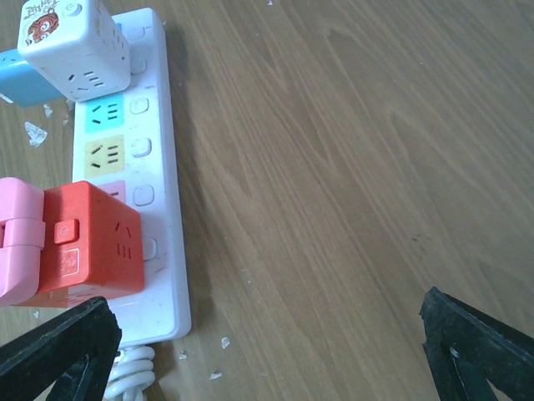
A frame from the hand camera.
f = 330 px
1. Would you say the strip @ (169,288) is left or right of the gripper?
left
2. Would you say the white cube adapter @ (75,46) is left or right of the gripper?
left
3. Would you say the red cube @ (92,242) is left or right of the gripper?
left
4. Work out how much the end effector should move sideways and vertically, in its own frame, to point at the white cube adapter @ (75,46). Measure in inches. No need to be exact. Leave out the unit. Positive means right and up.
(-5, 3)
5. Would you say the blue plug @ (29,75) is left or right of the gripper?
left
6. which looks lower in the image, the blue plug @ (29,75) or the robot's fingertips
the robot's fingertips
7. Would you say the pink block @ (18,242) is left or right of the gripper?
left
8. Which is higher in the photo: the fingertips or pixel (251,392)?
the fingertips
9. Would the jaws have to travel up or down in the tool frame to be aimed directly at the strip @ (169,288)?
down
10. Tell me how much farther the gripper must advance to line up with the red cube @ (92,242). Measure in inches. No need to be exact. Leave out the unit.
3
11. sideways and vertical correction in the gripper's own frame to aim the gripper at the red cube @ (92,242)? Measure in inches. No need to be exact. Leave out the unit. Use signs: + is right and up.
(-4, -1)
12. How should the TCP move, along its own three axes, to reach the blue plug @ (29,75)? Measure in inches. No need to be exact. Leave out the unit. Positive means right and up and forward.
(-7, 2, 8)
